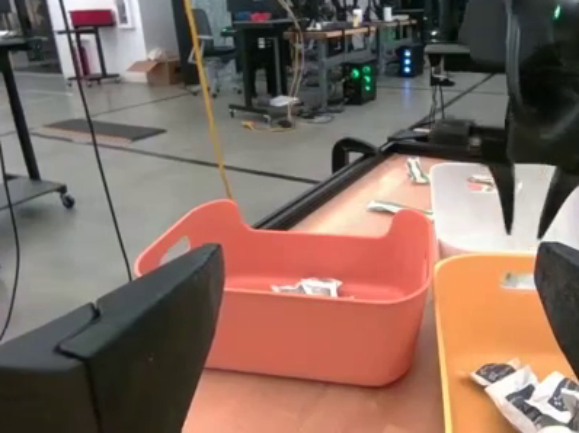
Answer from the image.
**Question:** How far is it from the fingertips to the orange tray at (493, 326)?
**Answer:** 9.6 in.

